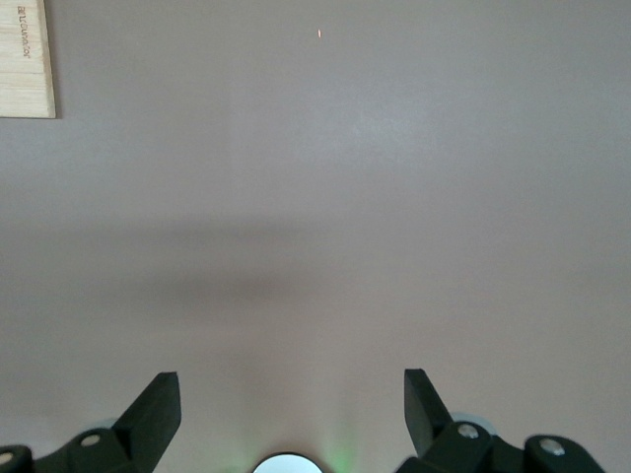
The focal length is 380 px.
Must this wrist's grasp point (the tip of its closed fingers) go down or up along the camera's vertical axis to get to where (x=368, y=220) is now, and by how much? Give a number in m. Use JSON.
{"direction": "up", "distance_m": 0.089}

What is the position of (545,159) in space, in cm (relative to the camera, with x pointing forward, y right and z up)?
(61.8, 37.2, 12.9)

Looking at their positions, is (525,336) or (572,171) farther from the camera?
(525,336)

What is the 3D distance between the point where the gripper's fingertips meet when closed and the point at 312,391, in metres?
0.575

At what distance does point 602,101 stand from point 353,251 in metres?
0.463

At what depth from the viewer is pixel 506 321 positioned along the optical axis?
67.0 centimetres

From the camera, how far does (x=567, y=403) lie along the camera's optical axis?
2.297 ft

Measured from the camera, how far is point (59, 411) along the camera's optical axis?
2.300 feet

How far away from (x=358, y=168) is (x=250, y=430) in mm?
517

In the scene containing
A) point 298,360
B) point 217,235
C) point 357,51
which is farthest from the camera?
point 298,360

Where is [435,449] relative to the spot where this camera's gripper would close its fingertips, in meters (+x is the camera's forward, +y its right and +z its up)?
(-0.065, 0.042, 0.004)

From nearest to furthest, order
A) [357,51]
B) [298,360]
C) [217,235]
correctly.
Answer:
[357,51] → [217,235] → [298,360]

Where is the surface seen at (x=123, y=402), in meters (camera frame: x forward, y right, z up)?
(0.697, -0.358, -0.304)

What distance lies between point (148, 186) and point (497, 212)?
22.85 inches

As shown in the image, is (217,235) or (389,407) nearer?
(217,235)

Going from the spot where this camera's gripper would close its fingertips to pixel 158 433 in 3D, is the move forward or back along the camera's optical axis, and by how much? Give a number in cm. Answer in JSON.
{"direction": "back", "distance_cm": 3.4}

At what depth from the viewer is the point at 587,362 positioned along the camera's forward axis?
26.95 inches

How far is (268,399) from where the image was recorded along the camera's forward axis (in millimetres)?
698

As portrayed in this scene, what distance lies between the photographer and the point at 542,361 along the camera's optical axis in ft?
2.245

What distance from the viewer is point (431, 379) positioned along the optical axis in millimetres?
691

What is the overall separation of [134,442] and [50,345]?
71.5 centimetres

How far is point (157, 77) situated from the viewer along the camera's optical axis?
0.594 metres

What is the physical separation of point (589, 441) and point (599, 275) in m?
0.327

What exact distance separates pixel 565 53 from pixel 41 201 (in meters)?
0.876

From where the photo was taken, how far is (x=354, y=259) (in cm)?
64.9

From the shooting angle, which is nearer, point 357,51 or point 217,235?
point 357,51

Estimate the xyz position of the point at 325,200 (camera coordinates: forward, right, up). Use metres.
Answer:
(0.631, 0.013, 0.062)
